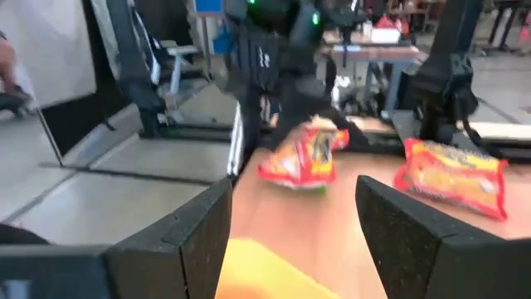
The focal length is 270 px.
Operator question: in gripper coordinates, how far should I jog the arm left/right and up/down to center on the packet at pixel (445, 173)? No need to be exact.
Right 10 inches / down 5 inches.

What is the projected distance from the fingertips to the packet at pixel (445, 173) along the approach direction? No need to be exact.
11 inches.

